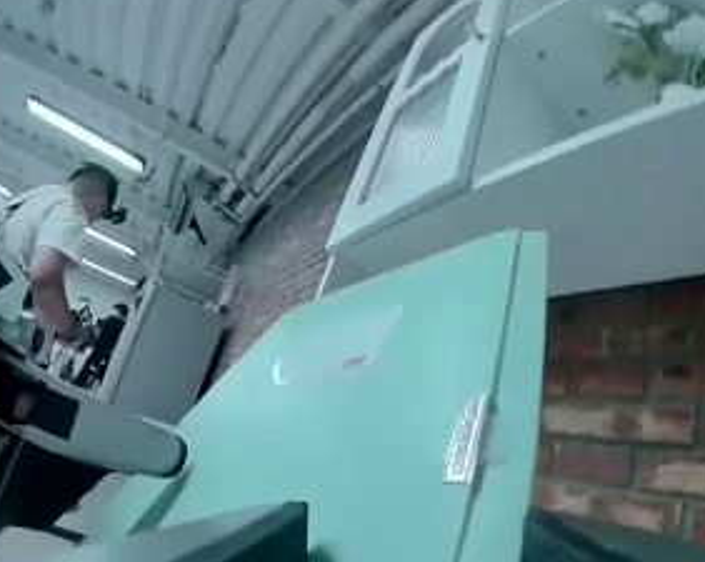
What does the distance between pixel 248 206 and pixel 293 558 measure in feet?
11.014

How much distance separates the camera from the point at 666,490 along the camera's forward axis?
301mm

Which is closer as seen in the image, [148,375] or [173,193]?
[148,375]

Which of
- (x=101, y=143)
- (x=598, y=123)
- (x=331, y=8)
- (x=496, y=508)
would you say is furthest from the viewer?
(x=101, y=143)

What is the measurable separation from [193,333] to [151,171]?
2.066 metres

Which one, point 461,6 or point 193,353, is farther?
point 193,353

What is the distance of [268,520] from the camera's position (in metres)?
0.076

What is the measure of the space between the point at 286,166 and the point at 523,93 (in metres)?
2.274

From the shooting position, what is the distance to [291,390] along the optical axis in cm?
15.0

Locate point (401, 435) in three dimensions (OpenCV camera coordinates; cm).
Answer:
(1.4, 4.6, 10.6)

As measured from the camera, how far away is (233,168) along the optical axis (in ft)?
10.572

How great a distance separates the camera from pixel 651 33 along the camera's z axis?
0.340m

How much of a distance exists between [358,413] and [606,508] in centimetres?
44.9

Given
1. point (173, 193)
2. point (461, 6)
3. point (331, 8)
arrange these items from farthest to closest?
point (173, 193), point (331, 8), point (461, 6)

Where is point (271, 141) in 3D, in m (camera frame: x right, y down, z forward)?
(-0.545, -0.925, 2.475)

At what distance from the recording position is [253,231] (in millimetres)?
3809

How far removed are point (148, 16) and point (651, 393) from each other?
10.187ft

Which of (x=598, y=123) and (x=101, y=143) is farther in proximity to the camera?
(x=101, y=143)

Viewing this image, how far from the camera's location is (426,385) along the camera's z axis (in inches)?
4.55

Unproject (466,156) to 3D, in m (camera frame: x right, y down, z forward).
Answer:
(0.122, -0.140, 0.398)

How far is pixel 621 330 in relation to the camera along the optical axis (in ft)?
1.475

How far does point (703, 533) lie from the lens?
0.243 m

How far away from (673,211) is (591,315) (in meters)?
0.256
